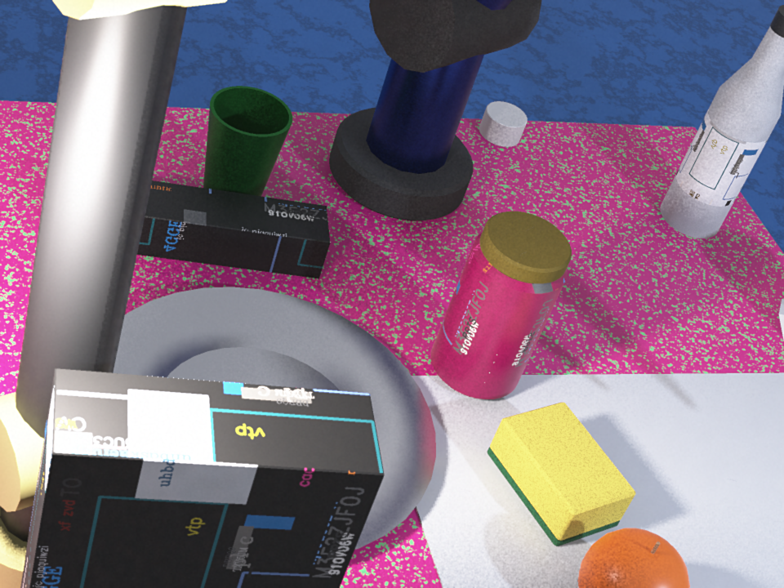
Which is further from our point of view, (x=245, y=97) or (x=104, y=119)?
(x=245, y=97)

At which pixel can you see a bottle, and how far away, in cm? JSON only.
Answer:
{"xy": [728, 140], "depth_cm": 128.2}

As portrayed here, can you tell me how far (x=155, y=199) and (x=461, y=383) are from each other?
279 mm

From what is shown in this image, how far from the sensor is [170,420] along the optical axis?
2.356 feet

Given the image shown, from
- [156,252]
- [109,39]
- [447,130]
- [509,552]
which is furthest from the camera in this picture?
[447,130]

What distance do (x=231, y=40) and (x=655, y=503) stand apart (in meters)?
1.768

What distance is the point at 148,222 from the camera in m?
1.107

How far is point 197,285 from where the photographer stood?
3.678ft

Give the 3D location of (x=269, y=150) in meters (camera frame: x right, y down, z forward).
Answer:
(-0.098, -0.116, 1.150)

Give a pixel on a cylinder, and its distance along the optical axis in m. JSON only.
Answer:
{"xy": [503, 123], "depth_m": 1.365}

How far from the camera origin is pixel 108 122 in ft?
2.154

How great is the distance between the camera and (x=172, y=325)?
3.487ft

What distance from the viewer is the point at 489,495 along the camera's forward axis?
103.6 centimetres

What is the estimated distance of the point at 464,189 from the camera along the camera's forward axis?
1.266 metres

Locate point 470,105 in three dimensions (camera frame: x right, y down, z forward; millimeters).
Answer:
(149, -357, 2703)

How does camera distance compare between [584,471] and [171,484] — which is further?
[584,471]

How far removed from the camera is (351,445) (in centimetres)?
73.8

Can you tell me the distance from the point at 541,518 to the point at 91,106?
51.0 cm

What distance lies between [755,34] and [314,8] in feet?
3.512
